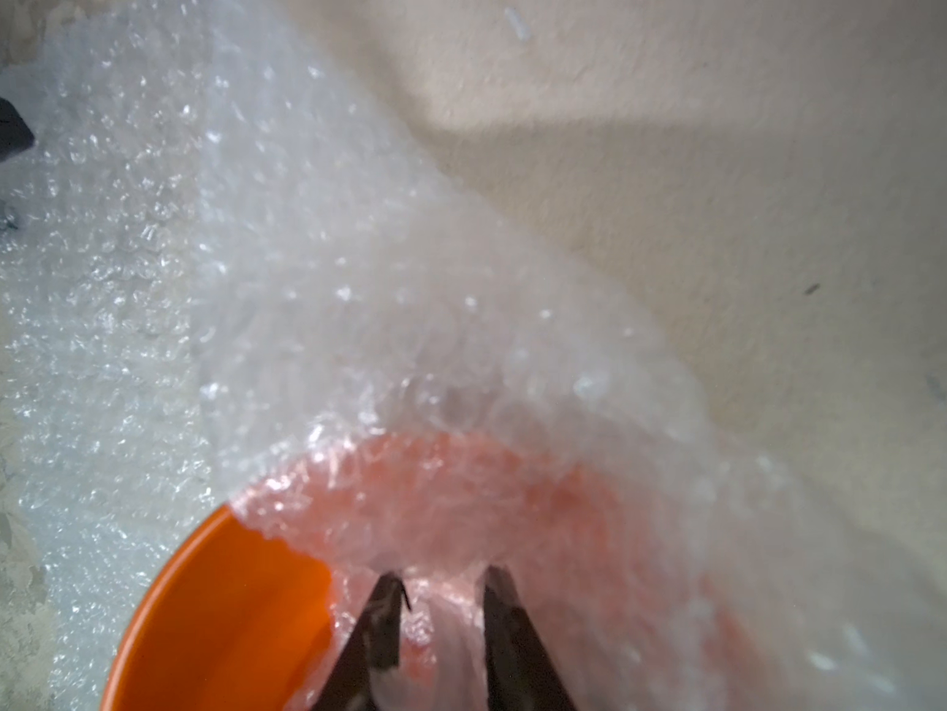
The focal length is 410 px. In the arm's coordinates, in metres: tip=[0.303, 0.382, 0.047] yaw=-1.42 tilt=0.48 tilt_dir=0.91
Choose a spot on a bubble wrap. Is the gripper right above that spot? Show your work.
Bubble wrap: pixel (174, 111)
Going straight down, the gripper lands at: (481, 531)
Offset right in the image: about -0.111 m
Offset up in the image: about 0.125 m
Image right, in the arm's axes = (cos(yaw), sin(yaw)) = (cos(-1.42), sin(-1.42)) = (0.150, -0.989)
Image up, in the arm's axes = (-sin(yaw), cos(yaw)) = (0.989, 0.150)
Move = offset right * image right + offset up * image up = -0.111 * (0.150, -0.989) + 0.125 * (0.989, 0.150) = (0.107, 0.129) m
Goal = tip + move = (0.303, 0.382) + (0.107, 0.129) = (0.410, 0.511) m
Length of the move = sqrt(0.107^2 + 0.129^2) = 0.168 m
Lined up (within 0.02 m)? 0.168 >= 0.02, so no
